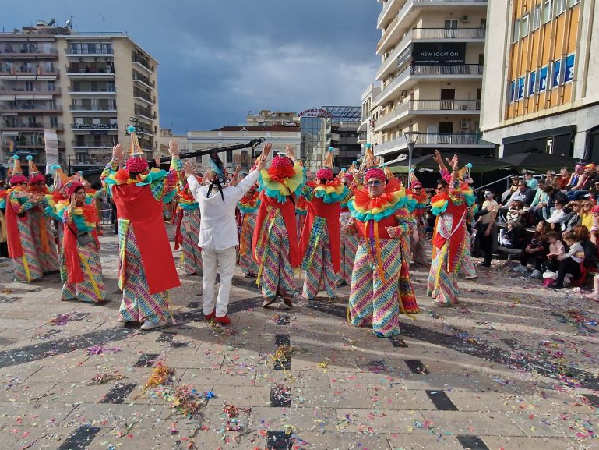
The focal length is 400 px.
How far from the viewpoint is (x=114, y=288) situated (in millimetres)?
6382

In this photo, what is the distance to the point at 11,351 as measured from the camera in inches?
156

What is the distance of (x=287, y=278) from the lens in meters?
5.48

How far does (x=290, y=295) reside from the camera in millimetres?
5498

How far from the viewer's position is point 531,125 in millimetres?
18249

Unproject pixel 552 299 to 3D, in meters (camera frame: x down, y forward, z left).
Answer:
(1.15, 6.18, -3.87)

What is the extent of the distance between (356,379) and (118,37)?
54078mm

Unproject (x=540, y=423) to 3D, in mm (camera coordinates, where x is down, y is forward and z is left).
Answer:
(1410, 2877, -1720)

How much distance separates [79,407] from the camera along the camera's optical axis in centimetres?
297

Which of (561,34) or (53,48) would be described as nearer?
(561,34)

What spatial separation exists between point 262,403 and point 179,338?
63.4 inches

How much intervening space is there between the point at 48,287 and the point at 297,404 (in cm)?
531

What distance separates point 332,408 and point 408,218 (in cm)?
215

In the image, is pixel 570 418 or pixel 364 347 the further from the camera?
pixel 364 347

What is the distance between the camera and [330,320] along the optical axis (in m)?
5.00

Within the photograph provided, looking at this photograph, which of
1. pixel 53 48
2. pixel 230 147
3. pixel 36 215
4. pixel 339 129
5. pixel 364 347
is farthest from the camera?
pixel 339 129

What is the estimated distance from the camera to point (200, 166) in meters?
6.94

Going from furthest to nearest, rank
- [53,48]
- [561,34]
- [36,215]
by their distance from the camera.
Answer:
[53,48] → [561,34] → [36,215]

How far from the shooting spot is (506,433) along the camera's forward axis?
9.03 feet

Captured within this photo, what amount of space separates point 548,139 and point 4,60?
57.2 m

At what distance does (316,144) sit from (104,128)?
28.2 m

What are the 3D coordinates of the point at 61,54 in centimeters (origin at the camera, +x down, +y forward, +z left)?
(-2024, 4682, 2830)

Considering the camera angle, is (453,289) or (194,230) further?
(194,230)
